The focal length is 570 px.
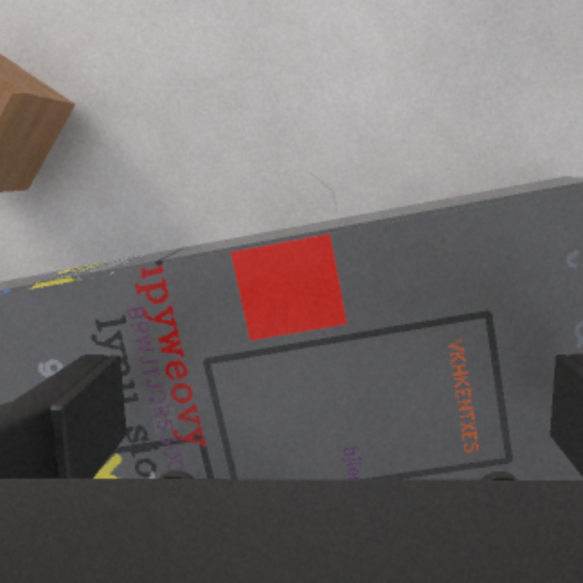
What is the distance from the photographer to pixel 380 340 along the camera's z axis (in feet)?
0.435

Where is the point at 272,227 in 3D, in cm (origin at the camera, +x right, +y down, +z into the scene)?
(-0.5, -1.7, 15.3)

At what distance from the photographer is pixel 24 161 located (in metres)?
0.145

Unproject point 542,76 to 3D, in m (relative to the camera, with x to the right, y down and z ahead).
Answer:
(0.063, -0.054, 0.138)

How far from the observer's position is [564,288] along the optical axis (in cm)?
12.6

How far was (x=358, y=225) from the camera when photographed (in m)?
0.128

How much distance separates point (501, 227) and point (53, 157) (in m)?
0.116

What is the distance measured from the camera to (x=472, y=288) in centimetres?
12.8

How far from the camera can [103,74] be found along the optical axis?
149 mm

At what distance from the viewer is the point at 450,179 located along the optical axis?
146 mm

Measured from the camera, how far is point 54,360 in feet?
0.466

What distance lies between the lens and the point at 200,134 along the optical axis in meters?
0.150

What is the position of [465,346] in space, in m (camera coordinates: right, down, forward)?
(0.040, 0.013, 0.131)
